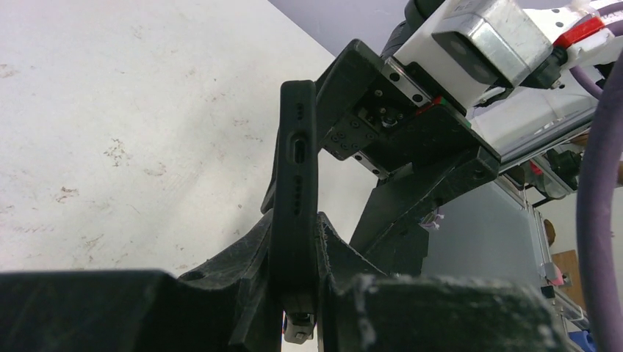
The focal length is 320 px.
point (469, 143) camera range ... 8 in
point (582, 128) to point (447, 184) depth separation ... 19 in
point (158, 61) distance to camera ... 18 in
